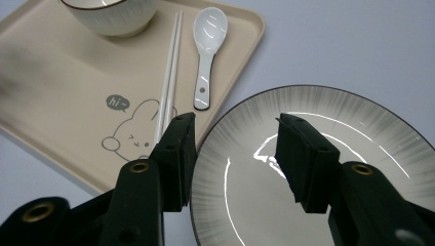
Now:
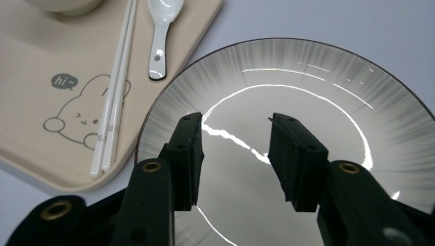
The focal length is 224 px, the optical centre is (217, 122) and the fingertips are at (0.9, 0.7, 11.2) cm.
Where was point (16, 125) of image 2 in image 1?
[79, 141]
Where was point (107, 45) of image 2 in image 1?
[155, 70]
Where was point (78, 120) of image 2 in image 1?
[131, 141]
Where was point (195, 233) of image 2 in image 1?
out of view
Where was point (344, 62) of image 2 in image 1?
[375, 114]
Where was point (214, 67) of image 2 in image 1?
[256, 107]
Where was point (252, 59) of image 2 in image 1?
[290, 103]
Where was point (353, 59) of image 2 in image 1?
[385, 114]
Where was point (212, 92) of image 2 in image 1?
[253, 130]
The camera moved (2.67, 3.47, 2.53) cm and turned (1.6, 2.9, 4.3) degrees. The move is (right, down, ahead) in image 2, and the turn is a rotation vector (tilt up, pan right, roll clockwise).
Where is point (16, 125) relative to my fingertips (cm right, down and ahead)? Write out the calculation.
In image 1: (79, 141)
Lens distortion: small
With the camera's turn undone = (79, 141) rotated by (-1.6, -2.9, -4.3) degrees = (64, 159)
Disparity in x = 64 - 16 = 48 px
Pixels from centre = 64 - 217 = -153 px
Depth = (focal length · move right - pixels from centre · move ahead) / disparity = (224 · 2.67 - (-153) · 2.53) / 48 = (598.08 - (-387.09)) / 48 = 985.17 / 48 = 20.5 cm
Right of the camera = (x - centre x) · depth / focal length = (16 - 217) · 20.5 / 224 = -18.4 cm
Down from the camera = (y - centre y) · depth / focal length = (125 - 122) · 20.5 / 224 = 0.3 cm
From the fingertips = (right, down, depth) - fingertips = (-18.4, 0.3, 20.5) - (0.9, 0.7, 11.2) = (-19.3, -0.4, 9.3) cm
Between the fingers? no
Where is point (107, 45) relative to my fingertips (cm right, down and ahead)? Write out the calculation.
In image 1: (155, 70)
Lens distortion: small
With the camera's turn undone = (155, 70) rotated by (-1.6, -2.9, -4.3) degrees = (139, 81)
Disparity in y = 81 - 45 = 36 px
Pixels from centre = 81 - 122 = -41 px
Depth = (focal length · move down - pixels from centre · move ahead) / disparity = (224 · 3.47 - (-41) · 2.53) / 36 = (777.28 - (-103.73)) / 36 = 881.01 / 36 = 24.5 cm
Right of the camera = (x - centre x) · depth / focal length = (107 - 217) · 24.5 / 224 = -12.0 cm
Down from the camera = (y - centre y) · depth / focal length = (45 - 122) · 24.5 / 224 = -8.4 cm
From the fingertips = (right, down, depth) - fingertips = (-12.0, -8.4, 24.5) - (0.9, 0.7, 11.2) = (-12.9, -9.1, 13.3) cm
Between the fingers? no
